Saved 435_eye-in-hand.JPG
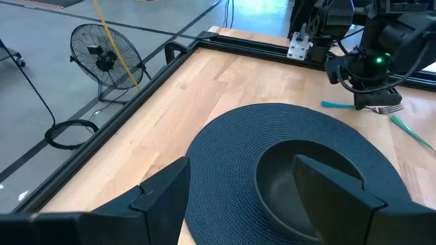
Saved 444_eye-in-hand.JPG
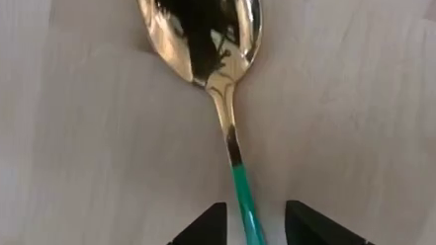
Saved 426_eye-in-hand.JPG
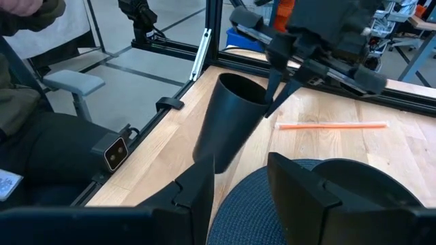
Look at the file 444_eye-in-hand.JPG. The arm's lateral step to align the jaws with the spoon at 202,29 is 1.7 cm to the left.
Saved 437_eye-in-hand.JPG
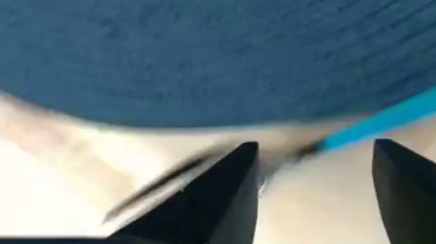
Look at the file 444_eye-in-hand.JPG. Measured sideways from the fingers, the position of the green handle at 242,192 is 0.4 cm to the left.
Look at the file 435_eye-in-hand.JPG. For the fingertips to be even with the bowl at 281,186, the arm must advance 20.5 cm.
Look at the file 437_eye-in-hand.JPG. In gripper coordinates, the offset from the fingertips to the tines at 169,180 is 5.1 cm to the left, 3.0 cm down and 3.3 cm forward.
